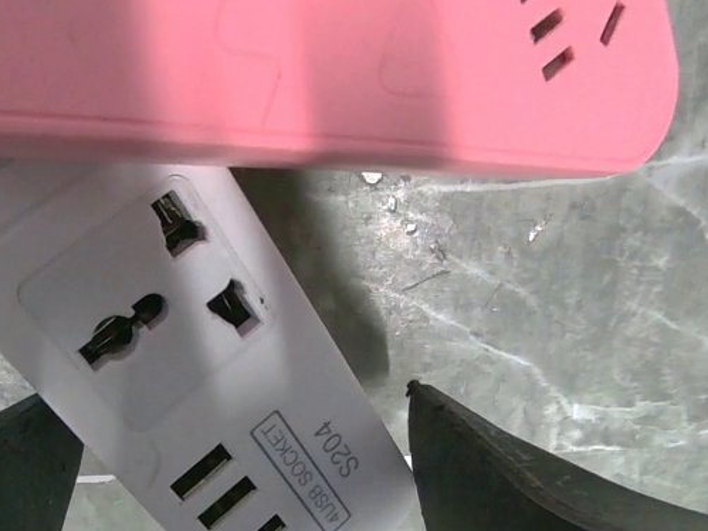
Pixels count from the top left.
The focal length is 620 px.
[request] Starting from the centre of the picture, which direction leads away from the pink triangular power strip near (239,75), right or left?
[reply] right
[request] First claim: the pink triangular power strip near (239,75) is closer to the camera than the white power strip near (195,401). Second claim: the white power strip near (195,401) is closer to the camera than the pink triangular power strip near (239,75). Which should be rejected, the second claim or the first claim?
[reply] the second claim
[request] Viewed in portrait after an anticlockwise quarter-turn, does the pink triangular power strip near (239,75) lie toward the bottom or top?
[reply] bottom
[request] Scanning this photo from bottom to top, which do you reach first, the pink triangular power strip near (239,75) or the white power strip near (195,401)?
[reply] the white power strip
